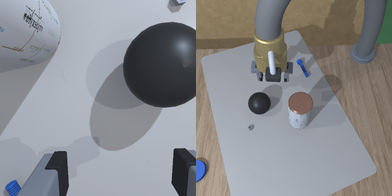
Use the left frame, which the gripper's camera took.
Check which of the surface at (32, 127) and the can near (17, 30) is farther from the camera.
The surface at (32, 127) sits farther back.
depth of the ball near (167, 65)
The ball near (167, 65) sits about 102 millimetres away.
Give the 3D distance separating the surface at (89, 78) and the can near (17, 30).
91 millimetres or so.
how far away is the surface at (1, 25) from the camera in this shot
Looks like 75 millimetres.
What's the z-distance of the surface at (30, 40) from the camera?
Estimated at 107 millimetres.
Compare the depth of the surface at (191, 74) and the surface at (106, 142); which is closer to the camera?
The surface at (191, 74) is closer to the camera.
Give me the depth of the surface at (51, 150).
I'd say 184 millimetres.
